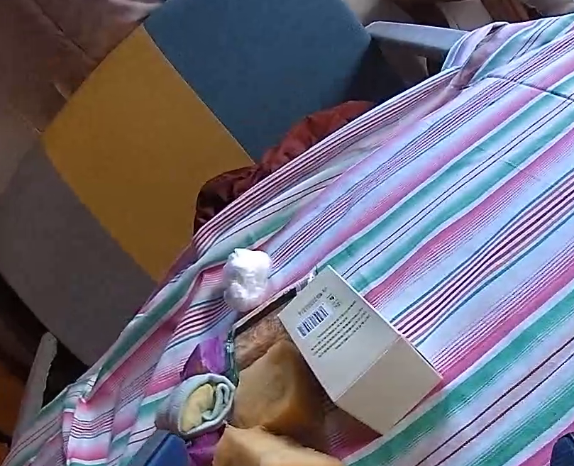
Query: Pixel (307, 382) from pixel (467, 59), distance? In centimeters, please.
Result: 48.5 centimeters
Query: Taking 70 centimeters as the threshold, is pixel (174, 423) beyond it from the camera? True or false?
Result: false
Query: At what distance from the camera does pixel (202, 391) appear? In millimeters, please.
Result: 300 millimeters
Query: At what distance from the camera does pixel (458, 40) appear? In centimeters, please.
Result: 58.3 centimeters
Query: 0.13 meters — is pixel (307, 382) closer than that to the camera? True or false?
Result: false
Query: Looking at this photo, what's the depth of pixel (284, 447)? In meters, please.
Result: 0.222 meters
